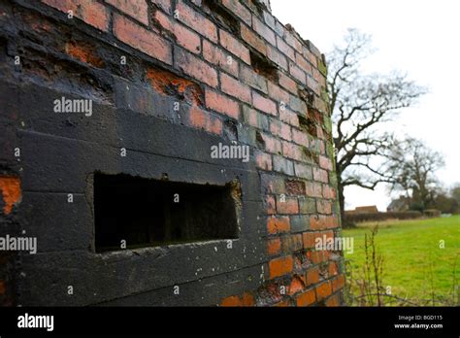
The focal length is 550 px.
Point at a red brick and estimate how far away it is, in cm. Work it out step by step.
Location: (142, 39)
Endpoints: (114, 21), (172, 57)
Size in pixels = √((172 - 114)² + (57 - 21)²) = 68 px
Real size ≈ 17.1 cm
Distance = focal length · real size / size in pixels = 550 · 17.1 / 68 = 138.3 cm
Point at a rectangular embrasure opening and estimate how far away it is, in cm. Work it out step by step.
Location: (160, 212)
Endpoints: (94, 212), (236, 212)
Size in pixels = 236 - 94 = 142 px
Real size ≈ 41.6 cm
Distance = focal length · real size / size in pixels = 550 · 41.6 / 142 = 161.1 cm
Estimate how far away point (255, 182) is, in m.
1.71
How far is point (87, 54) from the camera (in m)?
1.27
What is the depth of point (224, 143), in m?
1.61
